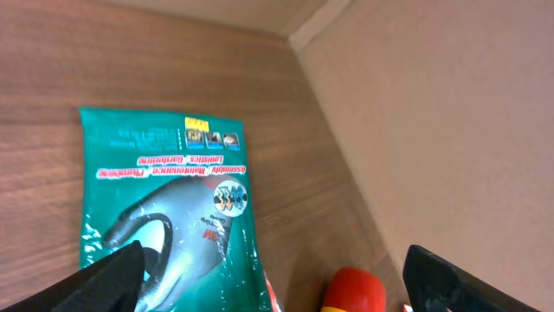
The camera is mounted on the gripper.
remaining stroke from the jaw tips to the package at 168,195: 125 millimetres
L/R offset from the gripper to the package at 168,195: left by 89 millimetres
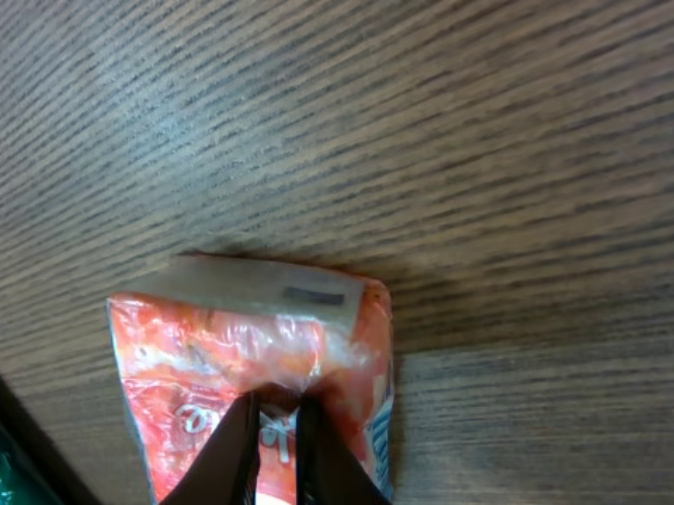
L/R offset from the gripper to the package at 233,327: left by 8 millimetres
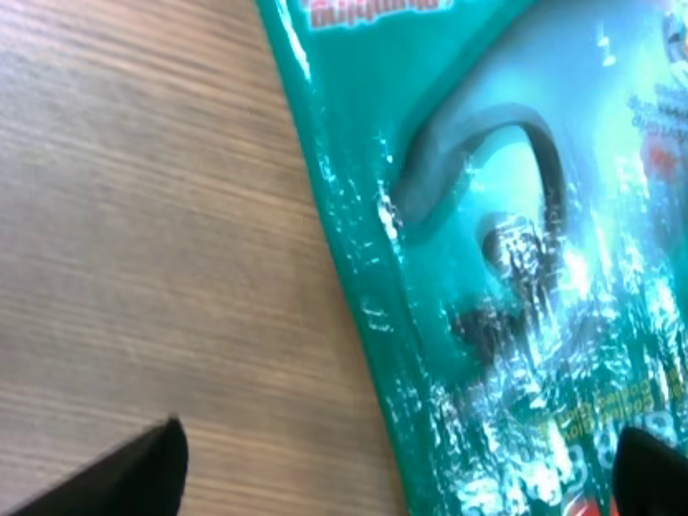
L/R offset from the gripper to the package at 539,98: right by 36 millimetres
